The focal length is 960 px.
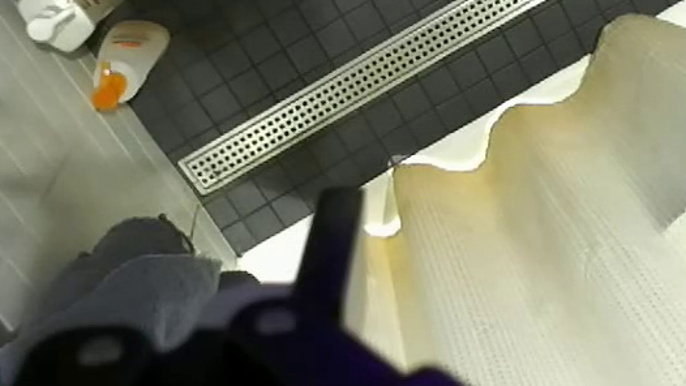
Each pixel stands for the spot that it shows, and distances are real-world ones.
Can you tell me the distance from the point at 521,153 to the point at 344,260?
1287 mm

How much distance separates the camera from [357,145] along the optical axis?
5.160 feet

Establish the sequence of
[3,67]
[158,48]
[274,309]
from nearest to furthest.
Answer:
[274,309] → [3,67] → [158,48]

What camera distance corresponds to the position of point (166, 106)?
1527 mm

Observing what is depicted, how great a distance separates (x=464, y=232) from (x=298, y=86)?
0.376 metres

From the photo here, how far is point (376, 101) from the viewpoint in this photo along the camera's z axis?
1.541 meters

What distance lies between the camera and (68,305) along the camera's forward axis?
32.28 inches

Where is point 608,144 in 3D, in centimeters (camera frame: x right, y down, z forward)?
(37.5, -6.9, 132.0)

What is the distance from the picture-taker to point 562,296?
3.600 feet

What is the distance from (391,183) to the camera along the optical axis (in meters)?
1.567

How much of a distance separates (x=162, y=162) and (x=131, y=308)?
0.803 metres

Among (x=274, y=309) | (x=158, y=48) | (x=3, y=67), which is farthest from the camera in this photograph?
(x=158, y=48)

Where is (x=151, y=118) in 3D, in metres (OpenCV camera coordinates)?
(-0.295, -0.119, 1.534)

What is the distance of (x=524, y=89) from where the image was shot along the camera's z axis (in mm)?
1543

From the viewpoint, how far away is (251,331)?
0.374 ft

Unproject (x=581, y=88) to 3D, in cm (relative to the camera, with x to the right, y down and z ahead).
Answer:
(38.9, -17.1, 152.4)

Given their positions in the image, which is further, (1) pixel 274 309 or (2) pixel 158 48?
(2) pixel 158 48

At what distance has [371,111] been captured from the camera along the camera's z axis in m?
1.550

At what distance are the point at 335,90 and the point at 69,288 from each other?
0.746m

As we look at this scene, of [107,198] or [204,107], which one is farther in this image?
[204,107]

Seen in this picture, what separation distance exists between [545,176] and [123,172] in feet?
1.924

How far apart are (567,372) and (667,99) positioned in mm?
432
